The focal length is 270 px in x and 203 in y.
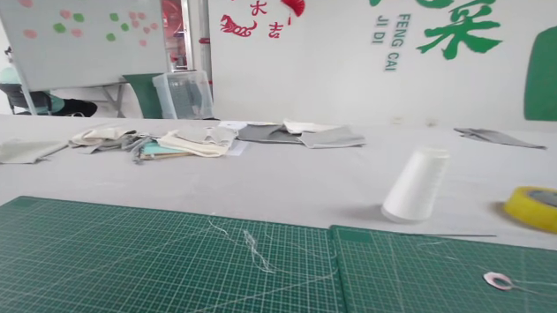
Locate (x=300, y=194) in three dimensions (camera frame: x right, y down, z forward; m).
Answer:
(0.039, 0.103, 0.582)

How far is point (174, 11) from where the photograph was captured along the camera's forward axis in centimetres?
273.1

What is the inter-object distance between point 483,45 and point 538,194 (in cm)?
304.8

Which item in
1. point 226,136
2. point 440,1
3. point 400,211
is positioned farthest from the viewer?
point 440,1

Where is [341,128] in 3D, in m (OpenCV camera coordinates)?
(0.207, -0.128, 1.000)

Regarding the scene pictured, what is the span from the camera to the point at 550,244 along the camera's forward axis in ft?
1.646

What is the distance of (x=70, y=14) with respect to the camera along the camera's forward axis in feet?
5.761

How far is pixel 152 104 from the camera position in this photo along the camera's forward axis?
2.414 m

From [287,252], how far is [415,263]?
0.566ft

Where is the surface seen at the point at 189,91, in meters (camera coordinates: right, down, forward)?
(-0.904, -0.864, 2.599)

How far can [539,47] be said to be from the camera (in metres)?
2.881

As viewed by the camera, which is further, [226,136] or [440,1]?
[440,1]

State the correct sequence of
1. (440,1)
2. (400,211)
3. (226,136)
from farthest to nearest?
(440,1)
(226,136)
(400,211)

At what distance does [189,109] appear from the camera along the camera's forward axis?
8.923 feet

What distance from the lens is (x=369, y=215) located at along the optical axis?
1.753 ft

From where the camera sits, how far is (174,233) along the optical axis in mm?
424

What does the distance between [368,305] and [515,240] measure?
31.3 cm

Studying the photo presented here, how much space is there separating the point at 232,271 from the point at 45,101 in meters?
3.598

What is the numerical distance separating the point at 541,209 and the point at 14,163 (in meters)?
1.230

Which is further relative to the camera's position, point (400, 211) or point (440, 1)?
point (440, 1)

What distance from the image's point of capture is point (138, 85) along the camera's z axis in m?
2.306

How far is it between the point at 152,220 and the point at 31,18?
2336 millimetres

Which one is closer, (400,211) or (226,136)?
(400,211)
